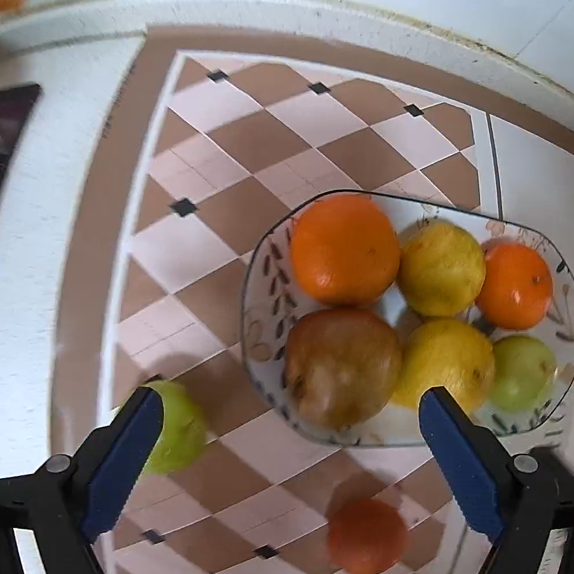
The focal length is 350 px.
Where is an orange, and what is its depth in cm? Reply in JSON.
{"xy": [345, 251], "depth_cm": 17.6}
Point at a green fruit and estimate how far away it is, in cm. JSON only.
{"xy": [525, 363], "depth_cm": 17.9}
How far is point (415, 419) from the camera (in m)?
0.213
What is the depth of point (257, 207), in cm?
23.4
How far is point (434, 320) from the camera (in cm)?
19.5
